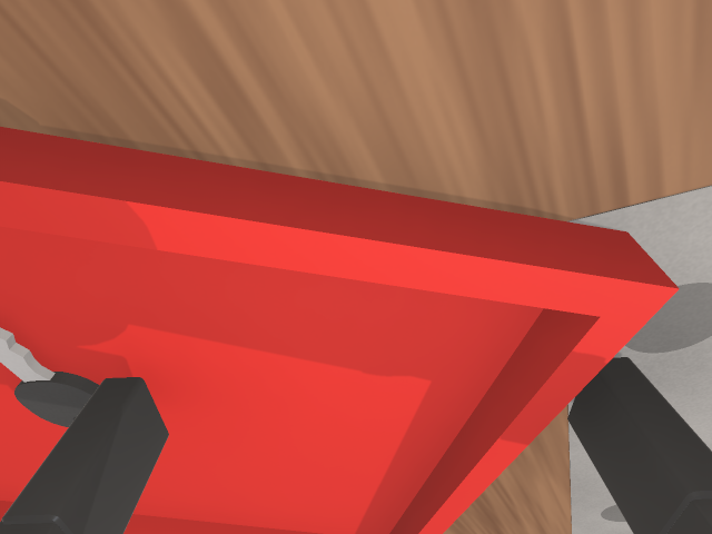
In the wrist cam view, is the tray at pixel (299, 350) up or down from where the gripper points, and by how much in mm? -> 14 up
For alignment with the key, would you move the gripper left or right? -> left
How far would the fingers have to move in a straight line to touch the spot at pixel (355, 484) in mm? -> 59
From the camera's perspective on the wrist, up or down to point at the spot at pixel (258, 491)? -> down
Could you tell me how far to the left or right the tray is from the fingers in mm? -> 15 to the left
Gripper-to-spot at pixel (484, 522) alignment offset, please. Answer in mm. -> 51 to the right, then 98 down
